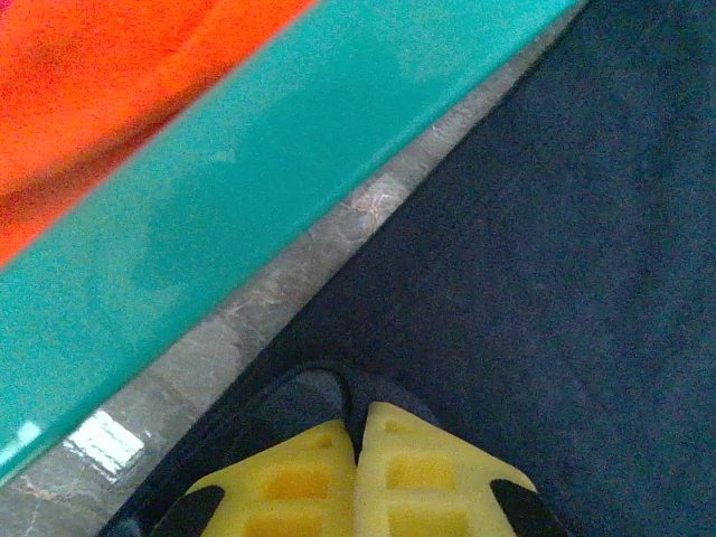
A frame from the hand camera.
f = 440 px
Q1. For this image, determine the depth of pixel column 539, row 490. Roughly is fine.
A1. 151 millimeters

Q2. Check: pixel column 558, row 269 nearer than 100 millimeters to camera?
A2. no

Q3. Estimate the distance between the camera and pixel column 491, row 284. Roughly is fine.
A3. 144 millimeters

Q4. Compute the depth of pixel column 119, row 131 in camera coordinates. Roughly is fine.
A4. 124 millimeters

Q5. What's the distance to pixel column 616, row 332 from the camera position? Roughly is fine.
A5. 149 millimeters

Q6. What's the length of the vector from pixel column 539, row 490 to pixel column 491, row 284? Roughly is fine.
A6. 74 millimeters

